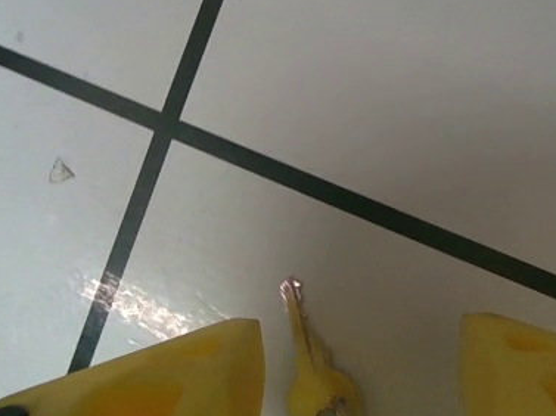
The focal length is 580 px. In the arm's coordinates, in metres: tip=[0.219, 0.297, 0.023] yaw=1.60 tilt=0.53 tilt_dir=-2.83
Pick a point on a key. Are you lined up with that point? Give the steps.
Key: at (306, 359)
Spot straight below the gripper: (371, 322)
Offset right in the picture ~ -0.013 m
Offset up in the picture ~ -0.007 m
Picture right, in the arm's axes = (cos(yaw), sin(yaw)) = (cos(1.60), sin(1.60)) = (-0.029, 1.000)
Picture up, in the arm's axes = (-sin(yaw), cos(yaw)) = (-1.000, -0.029)
Move = offset right * picture right + offset up * picture up = -0.013 * (-0.029, 1.000) + (-0.007) * (-1.000, -0.029) = (0.007, -0.013) m
New position = tip + move = (0.219, 0.297) + (0.007, -0.013) = (0.226, 0.284) m
Distance to move = sqrt(0.007**2 + (-0.013)**2) = 0.015 m
Lined up (within 0.02 m)? 0.015 < 0.02, so yes
